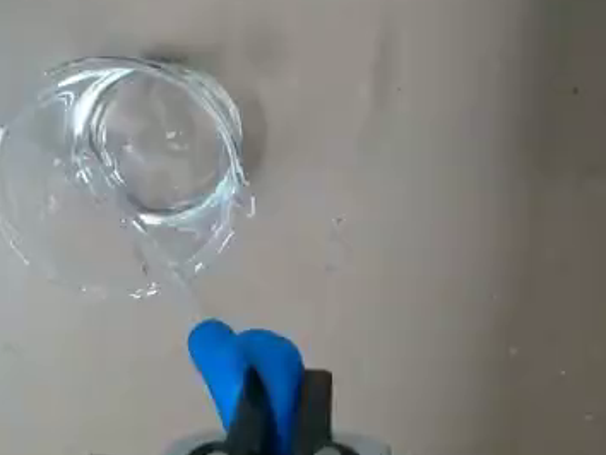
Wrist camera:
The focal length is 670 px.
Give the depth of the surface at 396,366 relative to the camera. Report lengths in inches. Estimated at 16.1 in.
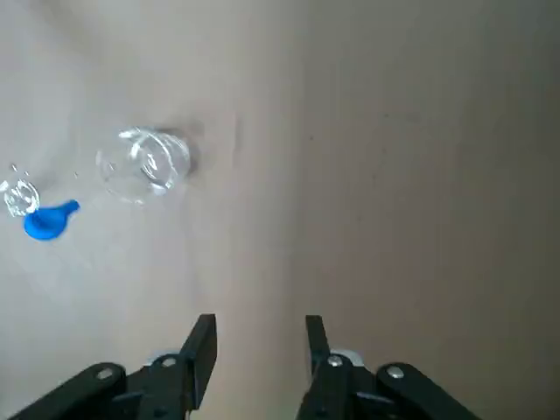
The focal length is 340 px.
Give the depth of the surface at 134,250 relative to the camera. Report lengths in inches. Estimated at 22.2 in.
